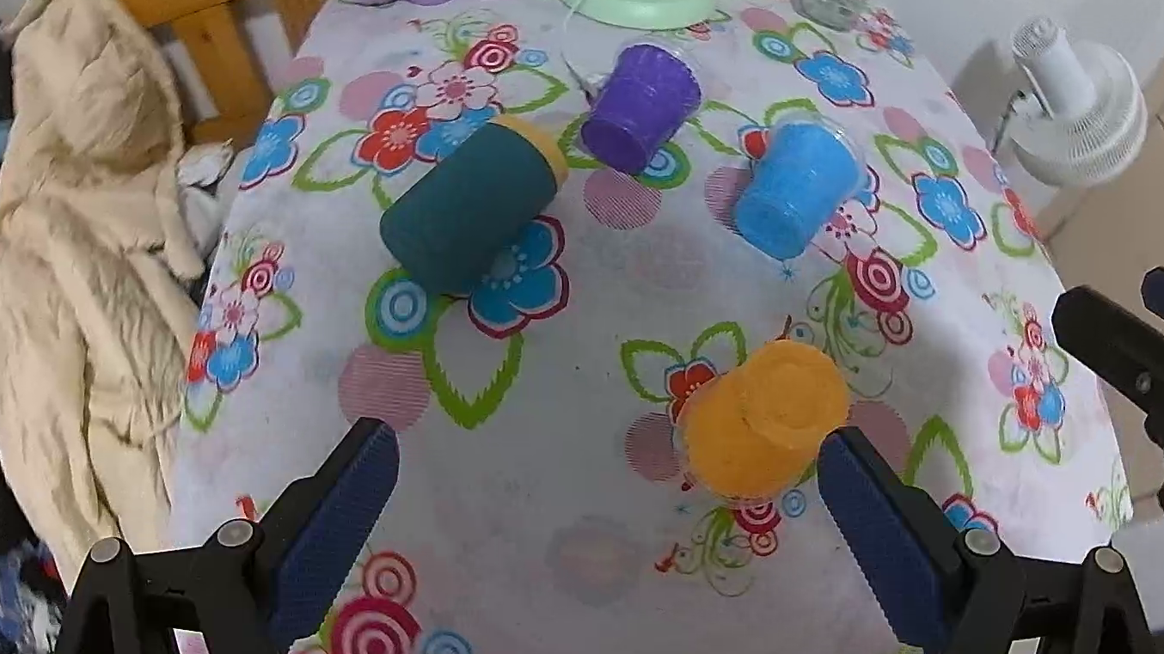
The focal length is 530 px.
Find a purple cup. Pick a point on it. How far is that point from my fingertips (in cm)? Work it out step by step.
Where the fingertips would meet: at (602, 410), depth ≈ 13.1 cm
Purple cup: at (641, 107), depth ≈ 33.3 cm
Forward = object depth - fingertip depth = 33.3 - 13.1 = 20.2 cm
Right of the fingertips ≈ 2.5 cm
Down from the fingertips ≈ -14.3 cm
Distance = sqrt(forward^2 + right^2 + down^2) = sqrt(20.2^2 + 2.5^2 + (-14.3)^2) = 24.9 cm
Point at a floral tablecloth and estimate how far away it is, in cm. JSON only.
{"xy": [599, 542], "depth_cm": 24.3}
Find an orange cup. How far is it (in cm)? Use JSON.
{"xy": [762, 421], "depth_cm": 20.3}
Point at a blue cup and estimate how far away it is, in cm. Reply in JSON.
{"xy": [797, 189], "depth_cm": 30.6}
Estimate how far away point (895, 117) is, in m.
0.444
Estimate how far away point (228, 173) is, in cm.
55.5
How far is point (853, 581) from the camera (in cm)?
23.4
